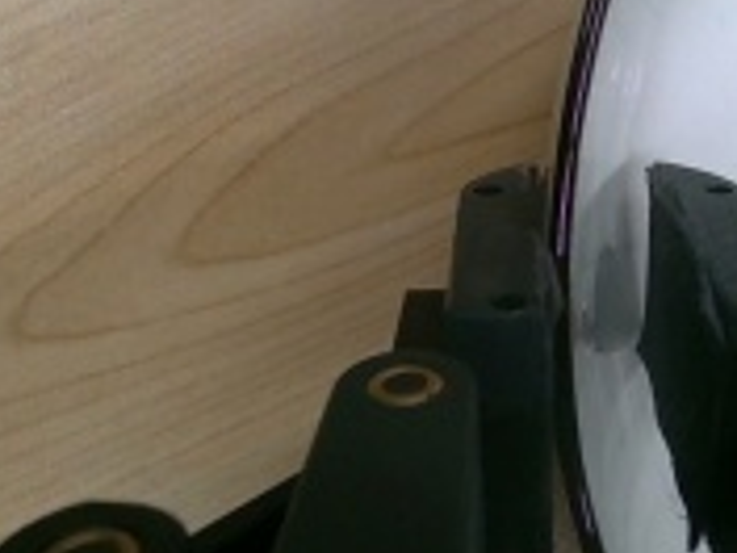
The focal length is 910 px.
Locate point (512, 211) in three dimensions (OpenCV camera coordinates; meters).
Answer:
(0.016, -0.007, 0.098)

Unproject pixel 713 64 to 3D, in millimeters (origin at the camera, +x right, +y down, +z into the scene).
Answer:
(48, -30, 120)

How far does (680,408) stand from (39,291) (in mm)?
113

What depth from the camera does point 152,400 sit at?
0.164 metres

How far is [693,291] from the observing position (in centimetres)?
8.2

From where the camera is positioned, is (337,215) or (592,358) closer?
(592,358)

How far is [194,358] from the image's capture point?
0.543 ft

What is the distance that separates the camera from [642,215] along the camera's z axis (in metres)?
0.118

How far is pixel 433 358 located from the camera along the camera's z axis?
3.02 inches

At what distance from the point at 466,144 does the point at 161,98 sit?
5.6cm

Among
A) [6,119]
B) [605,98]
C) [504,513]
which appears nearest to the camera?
[504,513]

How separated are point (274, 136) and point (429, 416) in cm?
10.8

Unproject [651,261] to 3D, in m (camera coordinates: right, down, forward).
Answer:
(0.032, -0.002, 0.101)

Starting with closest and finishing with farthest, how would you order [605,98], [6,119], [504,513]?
[504,513] → [605,98] → [6,119]

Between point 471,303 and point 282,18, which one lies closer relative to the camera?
point 471,303

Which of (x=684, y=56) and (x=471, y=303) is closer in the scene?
(x=471, y=303)

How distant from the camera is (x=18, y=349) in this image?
0.161 m

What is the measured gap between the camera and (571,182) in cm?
10.0

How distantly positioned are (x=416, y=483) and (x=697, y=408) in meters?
0.031

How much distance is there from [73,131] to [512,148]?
0.079 meters

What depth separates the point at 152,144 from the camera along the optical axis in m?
0.165

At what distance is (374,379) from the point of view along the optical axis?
75mm

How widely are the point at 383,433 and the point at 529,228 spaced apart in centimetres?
3.4
